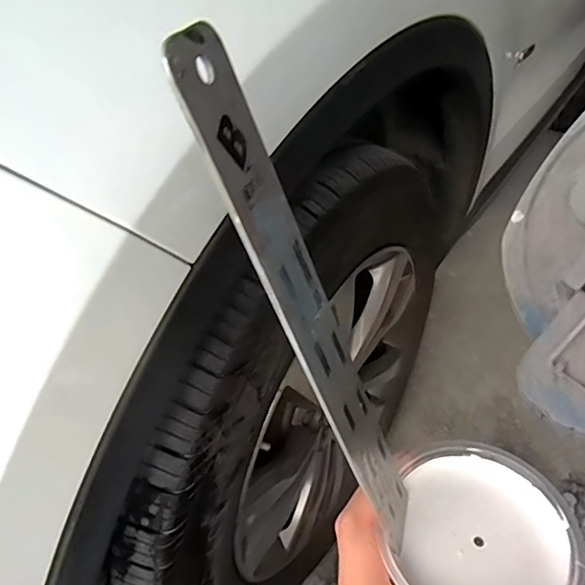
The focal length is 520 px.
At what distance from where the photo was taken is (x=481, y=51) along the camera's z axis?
59.7 cm

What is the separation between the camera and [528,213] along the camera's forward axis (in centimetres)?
19.3

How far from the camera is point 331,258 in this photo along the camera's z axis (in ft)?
1.72

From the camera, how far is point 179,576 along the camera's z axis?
463mm

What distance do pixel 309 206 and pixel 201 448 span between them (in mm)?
237

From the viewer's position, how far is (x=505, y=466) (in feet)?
0.83

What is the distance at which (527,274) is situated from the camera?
19.7 cm

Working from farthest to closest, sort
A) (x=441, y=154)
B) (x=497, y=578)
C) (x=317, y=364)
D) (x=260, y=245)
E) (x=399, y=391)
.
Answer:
(x=399, y=391)
(x=441, y=154)
(x=497, y=578)
(x=317, y=364)
(x=260, y=245)

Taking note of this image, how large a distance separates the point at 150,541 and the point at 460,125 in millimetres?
671

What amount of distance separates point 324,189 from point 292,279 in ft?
1.18

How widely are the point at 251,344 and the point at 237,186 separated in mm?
290

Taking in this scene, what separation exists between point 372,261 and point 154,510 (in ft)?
1.31

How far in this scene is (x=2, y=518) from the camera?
24.7 cm

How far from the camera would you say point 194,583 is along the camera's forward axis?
18.93 inches

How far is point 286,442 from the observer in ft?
2.20

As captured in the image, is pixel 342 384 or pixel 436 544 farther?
pixel 436 544

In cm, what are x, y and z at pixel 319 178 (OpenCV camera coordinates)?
(2.7, -11.3, 51.5)

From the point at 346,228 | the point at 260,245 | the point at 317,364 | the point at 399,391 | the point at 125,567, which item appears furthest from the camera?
the point at 399,391

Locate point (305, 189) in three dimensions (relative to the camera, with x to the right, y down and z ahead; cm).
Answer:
(1.3, -9.9, 50.0)

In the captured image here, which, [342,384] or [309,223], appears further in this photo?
[309,223]

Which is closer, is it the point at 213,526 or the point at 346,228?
the point at 213,526

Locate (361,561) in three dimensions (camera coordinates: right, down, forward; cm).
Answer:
(2.9, 11.1, 21.3)

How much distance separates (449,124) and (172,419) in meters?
0.60
